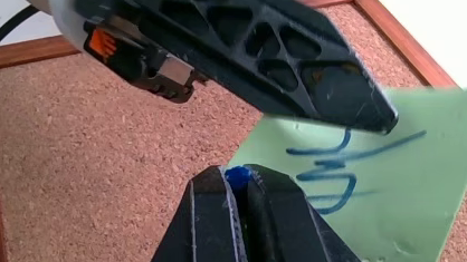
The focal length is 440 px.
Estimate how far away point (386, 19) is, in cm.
30.4
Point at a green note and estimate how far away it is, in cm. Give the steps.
Pixel: (383, 177)
Endpoints: (244, 141), (455, 218)
Apparent span = sqrt((455 - 244)^2 + (218 - 141)^2) = 225 px
True span ≈ 6.3 cm
Distance from the camera = focal length * true span / apparent span = 440 * 6.3 / 225 = 12.3 cm
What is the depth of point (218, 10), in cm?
12.7
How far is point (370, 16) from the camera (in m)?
0.308
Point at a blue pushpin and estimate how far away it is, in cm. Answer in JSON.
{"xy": [237, 177], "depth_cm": 8.9}
